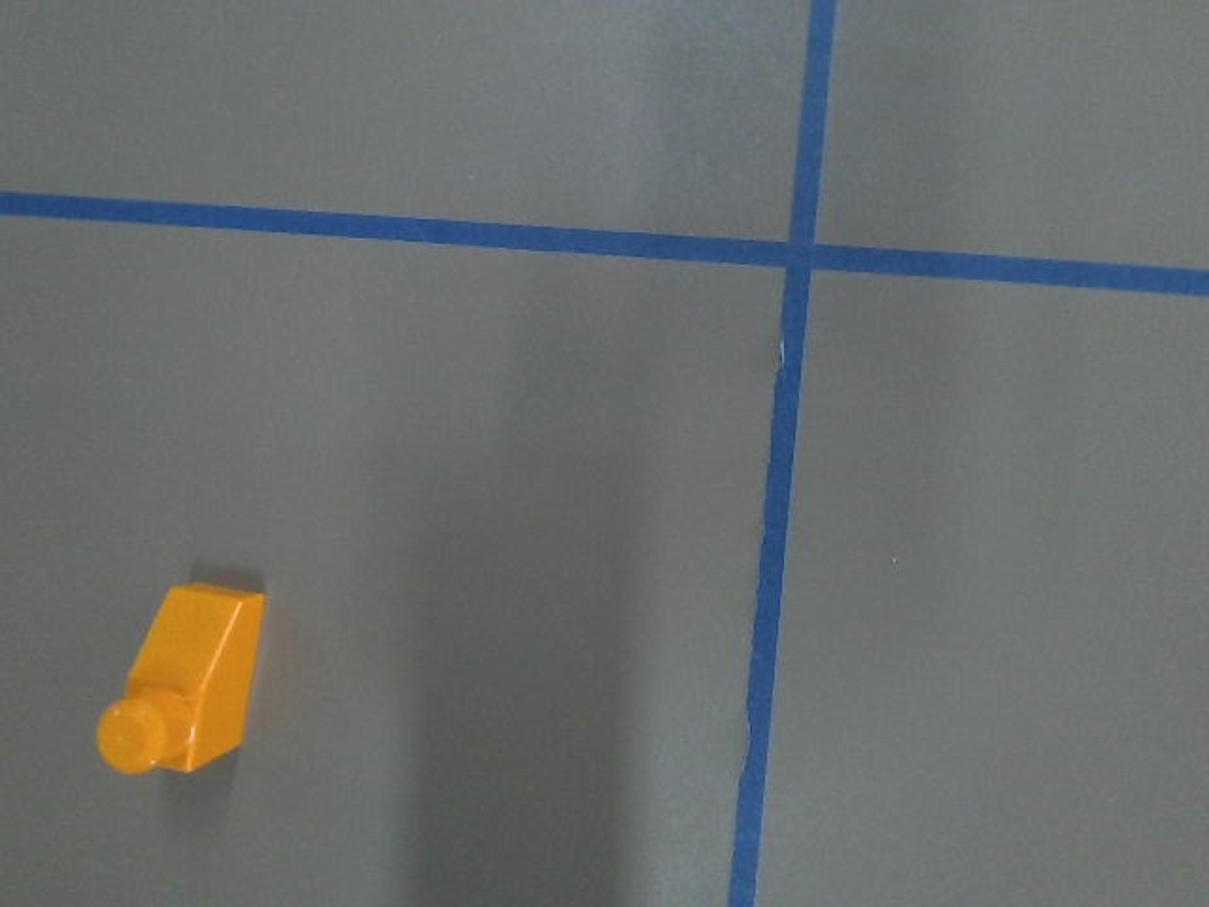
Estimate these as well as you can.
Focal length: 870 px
<question>Could you tell me the width of the orange block near (178, 718)? Answer in millimeters.</question>
<answer>45 mm wide.</answer>
<question>How long is the orange block near (178, 718) physically? Answer in millimeters.</question>
<answer>I'd say 68 mm.</answer>
<question>Range to the orange block near (178, 718)? Answer in millimeters.</question>
<answer>Roughly 323 mm from the viewpoint.</answer>
